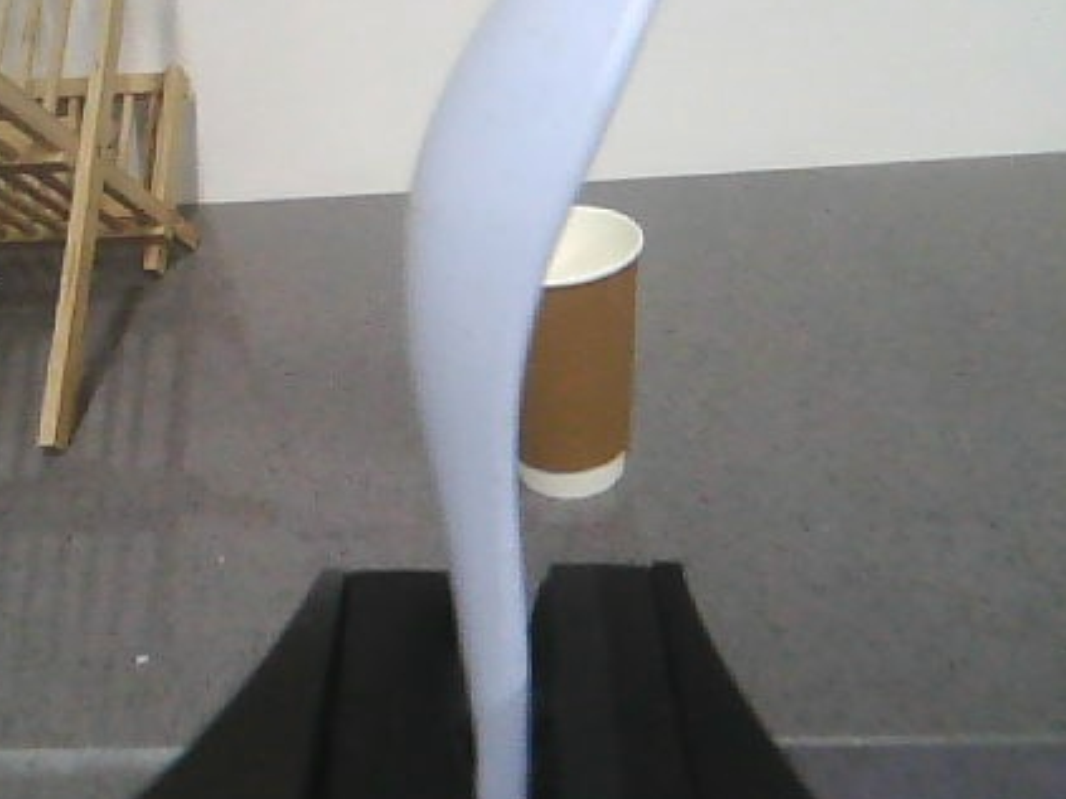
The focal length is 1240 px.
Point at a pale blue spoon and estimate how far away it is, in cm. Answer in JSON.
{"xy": [520, 215], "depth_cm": 9.9}
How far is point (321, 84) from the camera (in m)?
1.013
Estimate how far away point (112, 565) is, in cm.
62.7
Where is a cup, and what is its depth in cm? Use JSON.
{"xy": [578, 356], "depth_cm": 59.1}
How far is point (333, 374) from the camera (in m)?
0.783
